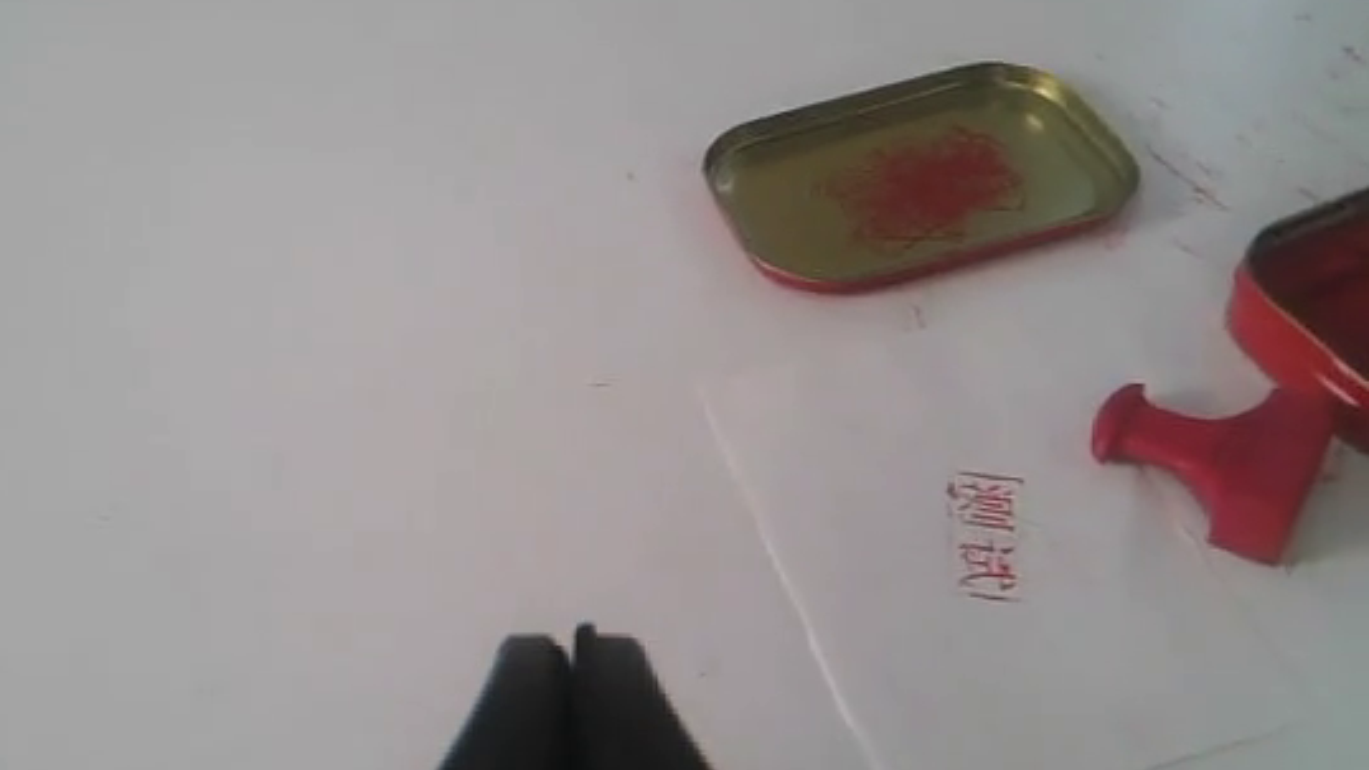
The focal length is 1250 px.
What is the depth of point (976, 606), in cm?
31.1
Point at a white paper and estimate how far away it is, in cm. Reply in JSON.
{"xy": [1027, 634], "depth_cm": 30.5}
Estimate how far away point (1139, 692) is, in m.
0.293
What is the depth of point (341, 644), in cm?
31.3
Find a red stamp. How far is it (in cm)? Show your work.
Position in the image: (981, 499)
Endpoints: (953, 537), (1019, 537)
Span in pixels = 1019 − 953 = 66 px
Real span ≈ 1.7 cm
Distance from the camera = focal length × real span ÷ span in pixels = 1250 × 1.7 ÷ 66 = 32.2 cm
